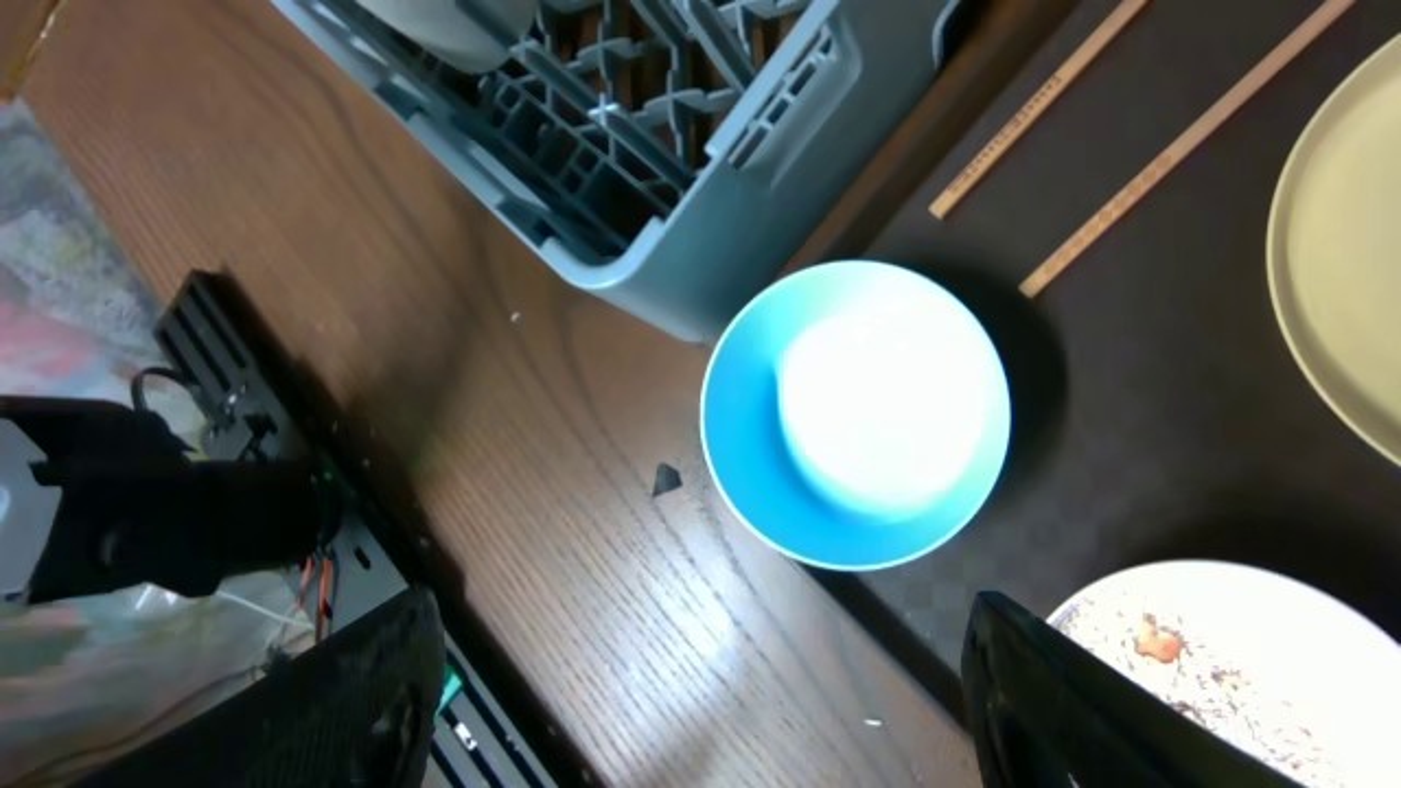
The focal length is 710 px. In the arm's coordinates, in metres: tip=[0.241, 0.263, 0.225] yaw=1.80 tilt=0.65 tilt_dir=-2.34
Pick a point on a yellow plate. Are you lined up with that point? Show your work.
Yellow plate: at (1336, 211)
Spot straight below the gripper: (892, 531)
Offset right in the image ≈ 0.157 m
Offset up in the image ≈ 0.117 m
Image right, in the arm's axes = (cos(yaw), sin(yaw)) = (cos(1.80), sin(1.80)) = (-0.227, 0.974)
Image up, in the arm's axes = (-sin(yaw), cos(yaw)) = (-0.974, -0.227)
Move = offset right · image right + offset up · image up = 0.157 · (-0.227, 0.974) + 0.117 · (-0.974, -0.227) = (-0.150, 0.126) m
Target = tip + move = (0.241, 0.263) + (-0.150, 0.126) = (0.091, 0.389) m
Length of the move = √((-0.150)² + 0.126²) = 0.196 m
Lined up (within 0.02 m)? 0.196 ≥ 0.02, so no
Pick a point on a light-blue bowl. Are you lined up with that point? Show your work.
Light-blue bowl: at (824, 532)
Spot straight below the gripper: (892, 531)
Offset right in the image ≈ -0.028 m
Offset up in the image ≈ -0.003 m
Image right, in the arm's axes = (cos(yaw), sin(yaw)) = (cos(1.80), sin(1.80)) = (-0.227, 0.974)
Image up, in the arm's axes = (-sin(yaw), cos(yaw)) = (-0.974, -0.227)
Move = offset right · image right + offset up · image up = -0.028 · (-0.227, 0.974) + (-0.003) · (-0.974, -0.227) = (0.009, -0.027) m
Target = tip + move = (0.241, 0.263) + (0.009, -0.027) = (0.250, 0.236) m
Length of the move = √(0.009² + (-0.027)²) = 0.028 m
Lined up (within 0.02 m)? 0.028 ≥ 0.02, so no
